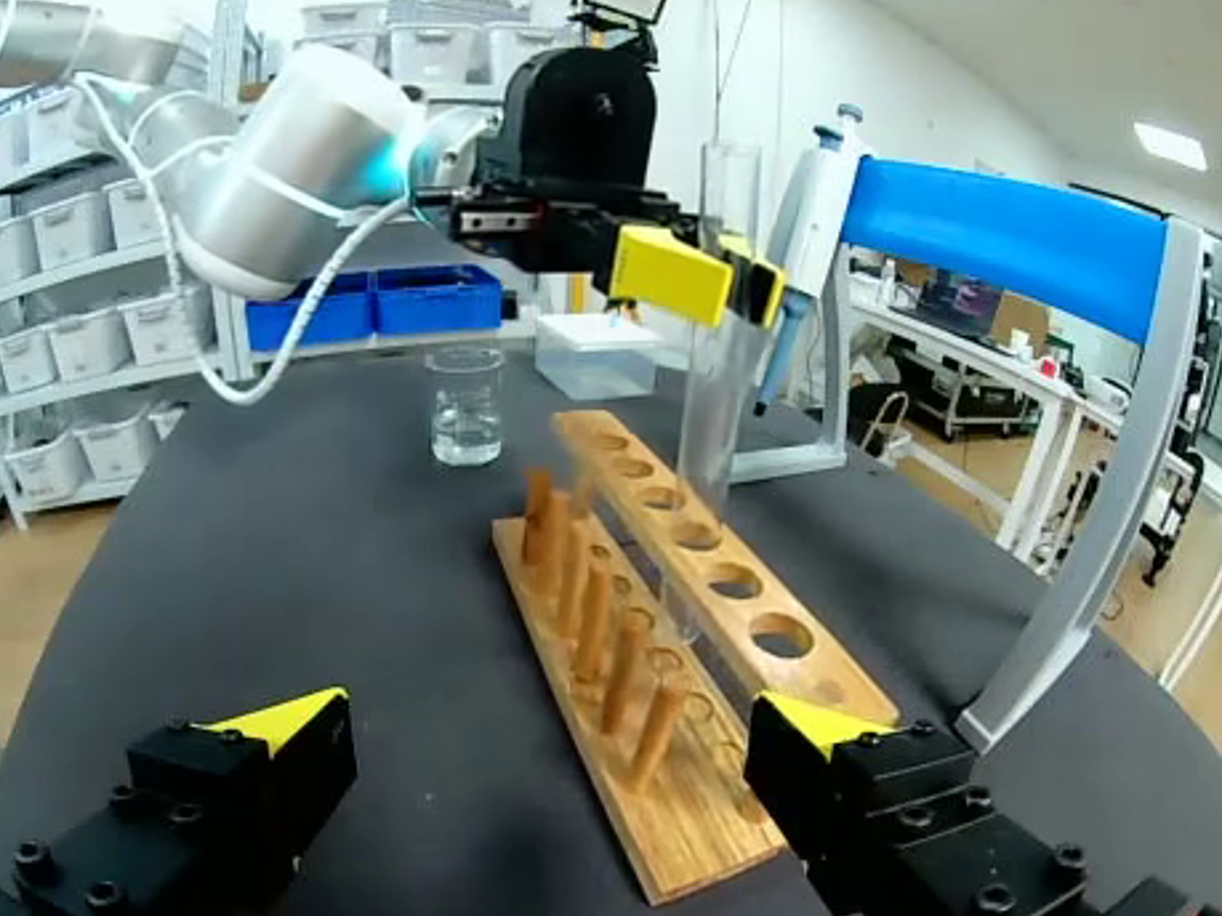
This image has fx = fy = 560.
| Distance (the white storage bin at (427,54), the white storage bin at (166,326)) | 1.221 m |
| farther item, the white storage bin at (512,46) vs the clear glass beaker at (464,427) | The white storage bin |
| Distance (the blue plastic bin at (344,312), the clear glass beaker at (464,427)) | 1.424 m |
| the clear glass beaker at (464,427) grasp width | 0.052 m |
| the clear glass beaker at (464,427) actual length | 0.096 m |
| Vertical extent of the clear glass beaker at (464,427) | 0.080 m |
